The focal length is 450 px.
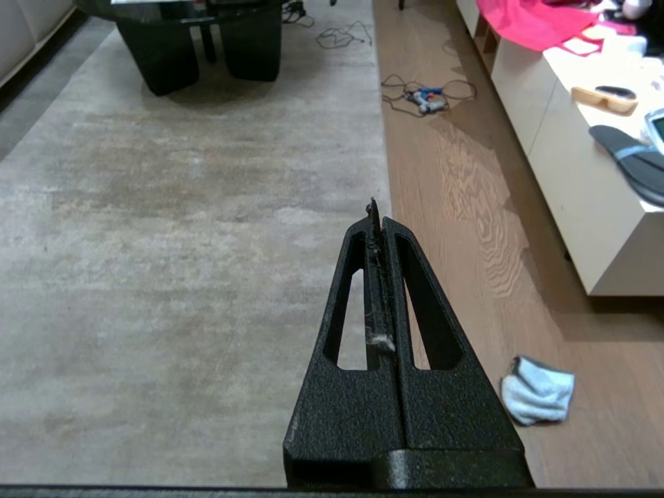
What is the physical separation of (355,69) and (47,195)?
1.41 metres

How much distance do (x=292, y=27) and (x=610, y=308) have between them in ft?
6.84

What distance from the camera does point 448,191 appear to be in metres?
1.55

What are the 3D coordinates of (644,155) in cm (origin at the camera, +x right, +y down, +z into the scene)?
(68.1, -20.3, 95.7)

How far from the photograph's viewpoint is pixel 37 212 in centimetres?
147.4

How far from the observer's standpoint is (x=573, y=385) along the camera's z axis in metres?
1.07

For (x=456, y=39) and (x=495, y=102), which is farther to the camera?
(x=456, y=39)

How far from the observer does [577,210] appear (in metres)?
1.17

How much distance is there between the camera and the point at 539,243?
4.544 feet

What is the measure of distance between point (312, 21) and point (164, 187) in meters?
1.47

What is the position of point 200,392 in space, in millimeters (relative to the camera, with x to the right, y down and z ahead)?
(-315, 343, 1066)

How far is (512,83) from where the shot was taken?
1.65 m

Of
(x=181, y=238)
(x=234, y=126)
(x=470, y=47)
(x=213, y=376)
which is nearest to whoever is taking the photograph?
(x=213, y=376)

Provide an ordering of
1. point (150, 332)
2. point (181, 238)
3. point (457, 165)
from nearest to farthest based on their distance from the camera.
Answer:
point (150, 332) < point (181, 238) < point (457, 165)

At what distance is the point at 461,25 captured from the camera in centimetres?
248.0

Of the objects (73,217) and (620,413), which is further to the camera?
(73,217)

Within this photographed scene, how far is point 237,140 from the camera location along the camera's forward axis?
1.75m

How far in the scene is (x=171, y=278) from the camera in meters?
1.29

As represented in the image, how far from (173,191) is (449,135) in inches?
42.19

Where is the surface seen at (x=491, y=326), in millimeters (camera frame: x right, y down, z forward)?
(425, 208, 1183)

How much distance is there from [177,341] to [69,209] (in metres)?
0.68

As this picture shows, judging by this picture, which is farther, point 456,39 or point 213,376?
point 456,39

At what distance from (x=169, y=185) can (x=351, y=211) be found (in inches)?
25.46
